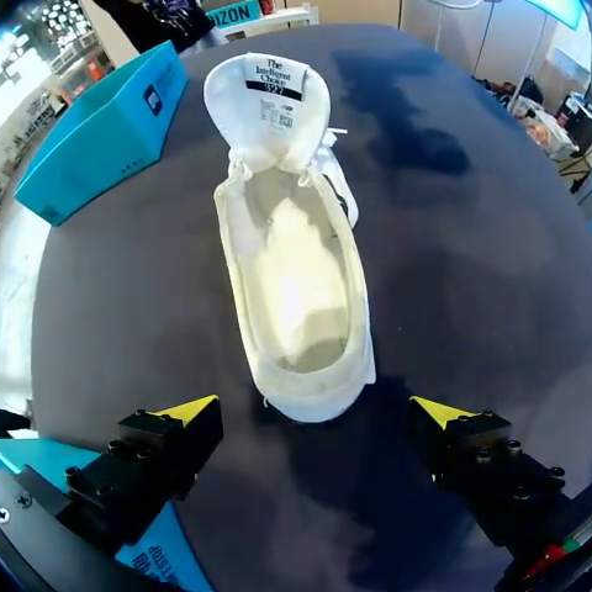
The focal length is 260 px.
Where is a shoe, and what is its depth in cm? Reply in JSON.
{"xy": [291, 255], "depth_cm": 21.6}
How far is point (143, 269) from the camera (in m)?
0.25
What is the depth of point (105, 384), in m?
0.22
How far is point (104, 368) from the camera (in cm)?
22.5
